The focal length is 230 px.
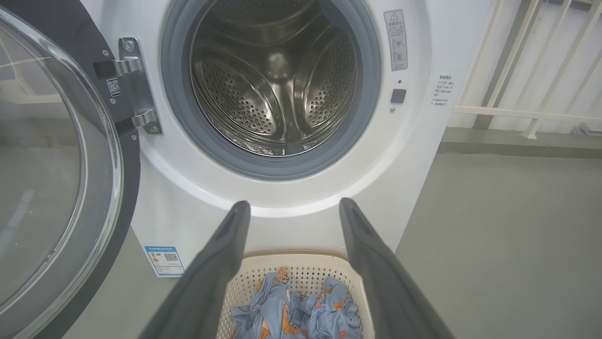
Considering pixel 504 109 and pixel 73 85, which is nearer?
pixel 73 85

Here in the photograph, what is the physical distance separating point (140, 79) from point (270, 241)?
0.370 m

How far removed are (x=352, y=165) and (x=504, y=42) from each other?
1322 mm

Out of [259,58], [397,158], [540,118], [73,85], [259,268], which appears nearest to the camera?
[73,85]

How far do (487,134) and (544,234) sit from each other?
2.599 ft

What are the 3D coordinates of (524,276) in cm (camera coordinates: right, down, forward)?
(60.4, 30.7, 58.9)

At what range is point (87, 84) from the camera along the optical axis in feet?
0.595

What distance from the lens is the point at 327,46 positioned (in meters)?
0.616

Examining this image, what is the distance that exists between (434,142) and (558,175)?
1.168 metres

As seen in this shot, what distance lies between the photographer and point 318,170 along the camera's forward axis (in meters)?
0.432

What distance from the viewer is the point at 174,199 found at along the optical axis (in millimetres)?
422

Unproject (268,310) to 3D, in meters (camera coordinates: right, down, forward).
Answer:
(-0.056, 0.262, 0.408)

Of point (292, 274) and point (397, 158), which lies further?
point (292, 274)

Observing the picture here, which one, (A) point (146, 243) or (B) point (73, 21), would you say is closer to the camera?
(B) point (73, 21)

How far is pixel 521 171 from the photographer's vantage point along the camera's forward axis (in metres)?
1.055

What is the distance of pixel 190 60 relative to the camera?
329 mm

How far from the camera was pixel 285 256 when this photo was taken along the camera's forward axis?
1.605ft

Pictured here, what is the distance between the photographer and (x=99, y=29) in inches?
10.79

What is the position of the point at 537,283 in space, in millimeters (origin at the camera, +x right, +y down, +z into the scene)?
(625, 319, 570)

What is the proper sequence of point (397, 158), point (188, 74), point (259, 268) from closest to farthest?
point (188, 74)
point (397, 158)
point (259, 268)

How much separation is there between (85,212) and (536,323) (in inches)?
34.16

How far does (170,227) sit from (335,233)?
1.109 feet

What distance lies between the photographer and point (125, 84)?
297 millimetres
